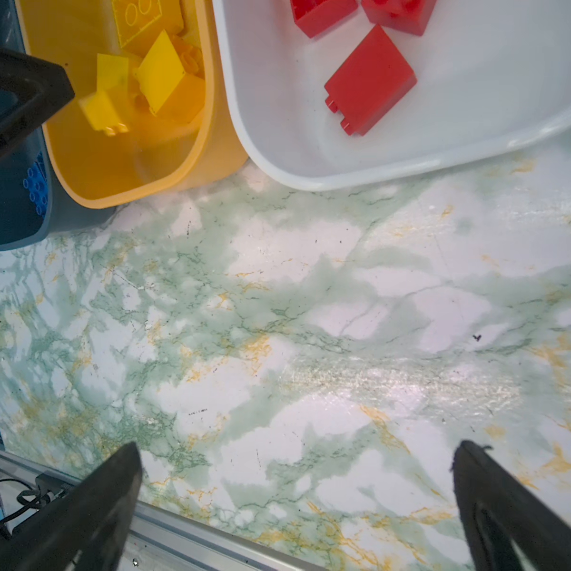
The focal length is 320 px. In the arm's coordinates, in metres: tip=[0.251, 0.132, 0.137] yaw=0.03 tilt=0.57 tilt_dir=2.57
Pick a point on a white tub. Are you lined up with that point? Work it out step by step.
White tub: pixel (481, 109)
Going straight down, the gripper lands at: (383, 332)
Offset right in the picture ~ 0.046 m
Offset up in the picture ~ 0.120 m
Picture right, in the arm's axes = (cos(yaw), sin(yaw)) = (cos(0.03), sin(0.03)) = (1.000, 0.030)
Picture up, in the arm's axes = (-sin(yaw), cos(yaw)) = (-0.030, 1.000)
Move = offset right * picture right + offset up * picture up = 0.046 * (1.000, 0.030) + 0.120 * (-0.030, 1.000) = (0.042, 0.121) m
Target = tip + move = (0.251, 0.132) + (0.042, 0.121) = (0.293, 0.253) m
Length of the move = sqrt(0.042**2 + 0.121**2) = 0.128 m
Lined up (within 0.02 m)? 0.128 >= 0.02, so no
